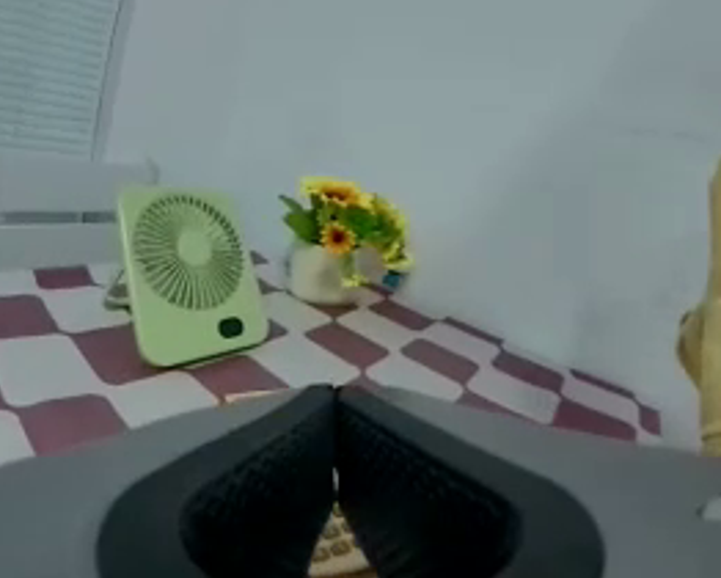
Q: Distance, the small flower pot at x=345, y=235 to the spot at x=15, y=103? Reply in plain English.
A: The direct distance between the small flower pot at x=345, y=235 and the spot at x=15, y=103 works out to 65.9 cm.
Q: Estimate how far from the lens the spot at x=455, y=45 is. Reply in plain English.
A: By my estimate, the spot at x=455, y=45 is 54.2 cm from the camera.
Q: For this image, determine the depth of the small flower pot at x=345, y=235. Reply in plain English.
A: The picture puts the small flower pot at x=345, y=235 at a depth of 45.0 cm.
